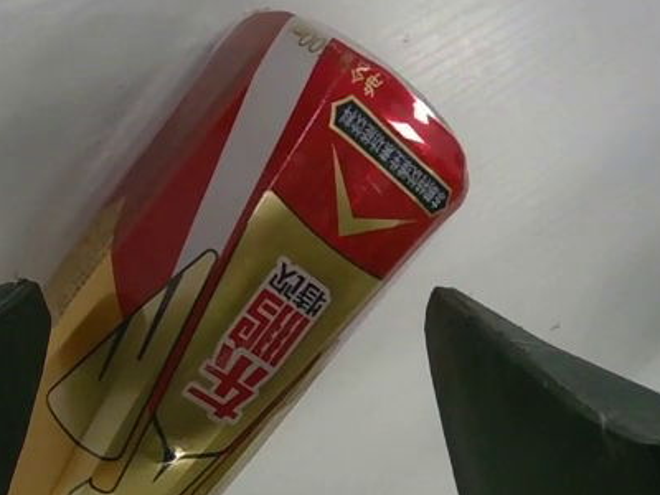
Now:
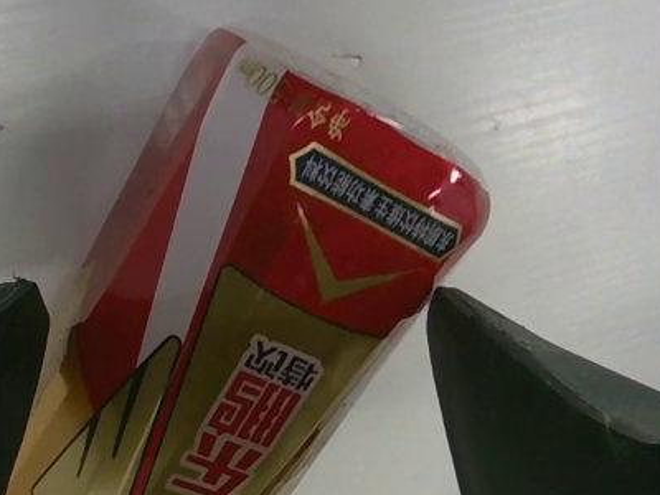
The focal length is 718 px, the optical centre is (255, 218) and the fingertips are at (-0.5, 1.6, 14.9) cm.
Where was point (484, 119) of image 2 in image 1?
[394, 35]
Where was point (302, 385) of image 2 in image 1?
[312, 310]
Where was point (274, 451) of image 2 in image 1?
[279, 372]
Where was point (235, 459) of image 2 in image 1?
[245, 374]
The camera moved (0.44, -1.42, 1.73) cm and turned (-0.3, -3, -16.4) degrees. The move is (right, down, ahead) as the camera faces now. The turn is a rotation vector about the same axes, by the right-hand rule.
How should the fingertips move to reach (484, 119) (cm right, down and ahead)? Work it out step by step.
Same point in image 1: (394, 35)
Lens distortion: small
Corrected for the turn = (394, 35) rotated by (0.3, 3, 16.4) degrees = (481, 81)
Disparity in y = 81 - 119 = -38 px
Pixels from centre = 81 - 218 = -137 px
Depth = (focal length × move down - pixels from centre × move ahead) / disparity = (718 × (-1.42) - (-137) × 1.73) / (-38) = (-1019.56 - (-237.01)) / (-38) = -782.55 / (-38) = 20.6 cm
Right of the camera = (x - centre x) × depth / focal length = (484 - 255) × 20.6 / 718 = 6.6 cm
Down from the camera = (y - centre y) × depth / focal length = (119 - 218) × 20.6 / 718 = -2.8 cm
From the fingertips = (right, down, depth) - fingertips = (6.6, -2.8, 20.6) - (-0.5, 1.6, 14.9) = (7.1, -4.4, 5.7) cm
Between the fingers? no
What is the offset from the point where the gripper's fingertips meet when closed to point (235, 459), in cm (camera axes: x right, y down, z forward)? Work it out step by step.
Same point in image 1: (245, 374)
Lens distortion: small
Corrected for the turn = (245, 374) rotated by (0.3, 3, 16.4) degrees = (239, 366)
Disparity in y = 366 - 459 = -93 px
Pixels from centre = 366 - 218 = 148 px
Depth = (focal length × move down - pixels from centre × move ahead) / disparity = (718 × (-1.42) - 148 × 1.73) / (-93) = (-1019.56 - 256.04) / (-93) = -1275.6 / (-93) = 13.7 cm
Right of the camera = (x - centre x) × depth / focal length = (235 - 255) × 13.7 / 718 = -0.4 cm
Down from the camera = (y - centre y) × depth / focal length = (459 - 218) × 13.7 / 718 = 4.6 cm
From the fingertips = (right, down, depth) - fingertips = (-0.4, 4.6, 13.7) - (-0.5, 1.6, 14.9) = (0.1, 3.0, -1.2) cm
Between the fingers? maybe
